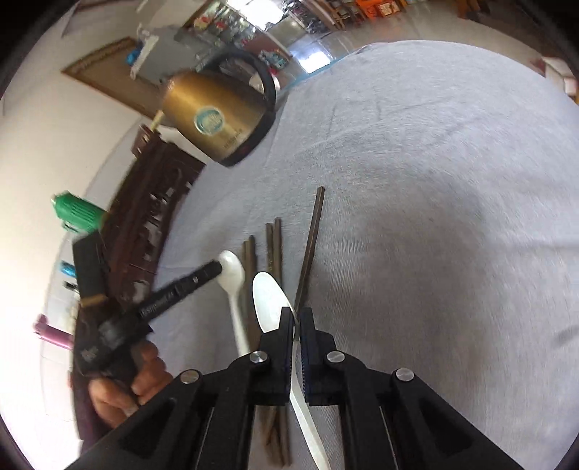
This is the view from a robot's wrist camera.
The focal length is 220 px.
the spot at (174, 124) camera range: 31.0 centimeters
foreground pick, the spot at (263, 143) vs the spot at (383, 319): the spot at (383, 319)
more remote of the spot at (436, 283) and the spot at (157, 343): the spot at (157, 343)
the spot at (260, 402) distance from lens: 6.7 centimeters
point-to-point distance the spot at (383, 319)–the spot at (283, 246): 12.1 centimeters
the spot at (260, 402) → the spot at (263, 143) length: 37.3 centimeters
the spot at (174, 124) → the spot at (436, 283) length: 44.1 centimeters
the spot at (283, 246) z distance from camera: 22.0 centimeters
